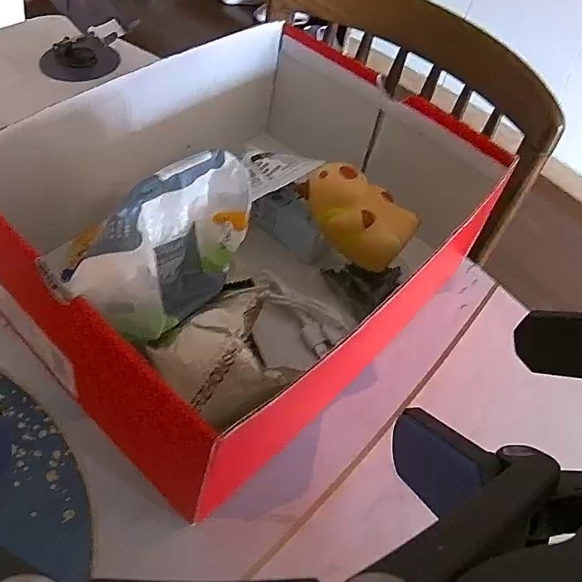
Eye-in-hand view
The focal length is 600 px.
estimated width of the yellow toy pig at <356, 214>:
4.6cm
the red box at <43, 179> camera depth:
36.0cm
length (the yellow toy pig at <356, 214>):
7.3cm
